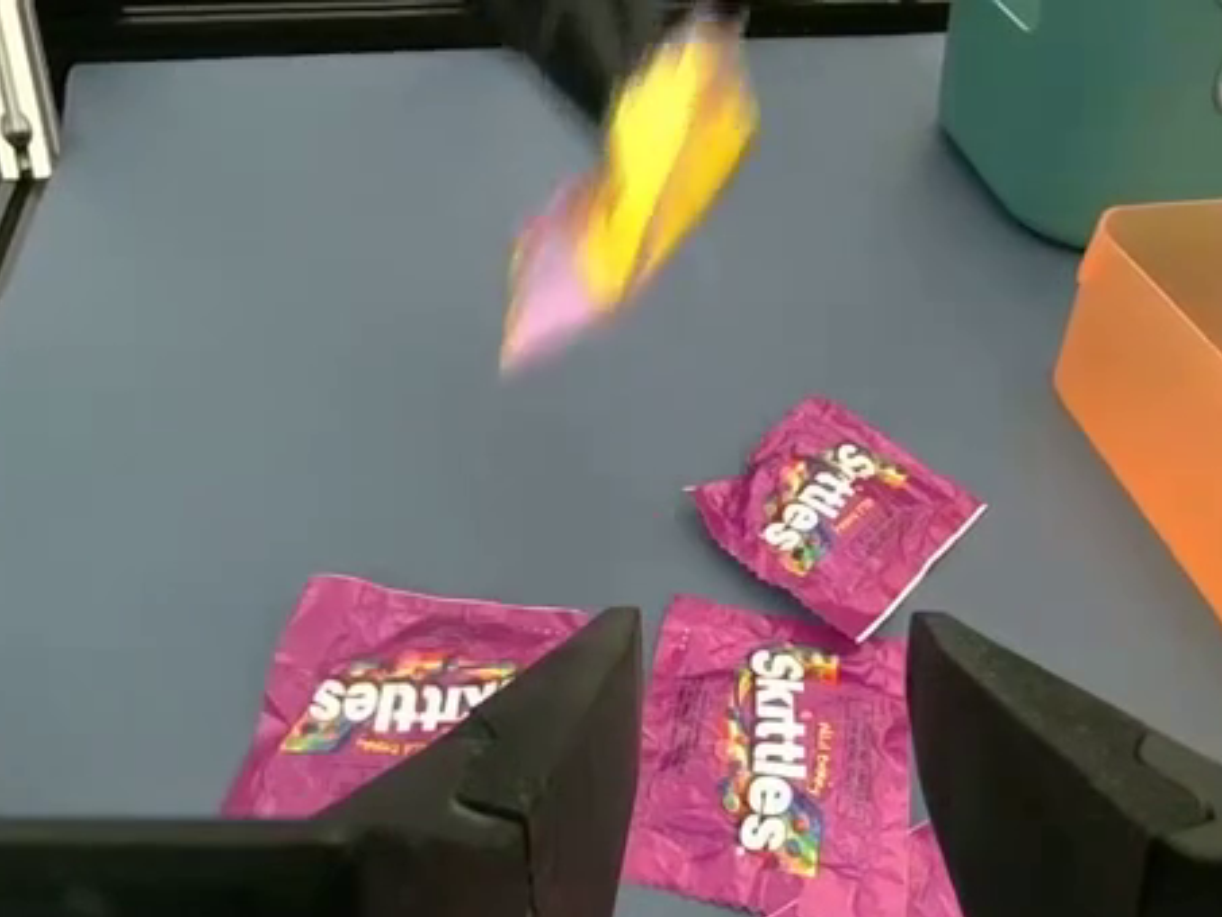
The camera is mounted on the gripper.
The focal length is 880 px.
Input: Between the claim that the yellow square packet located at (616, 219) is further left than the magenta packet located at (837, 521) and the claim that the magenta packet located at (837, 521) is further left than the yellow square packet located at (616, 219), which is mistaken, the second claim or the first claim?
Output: the second claim
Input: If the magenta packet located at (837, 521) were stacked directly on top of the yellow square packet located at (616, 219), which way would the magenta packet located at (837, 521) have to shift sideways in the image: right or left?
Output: left
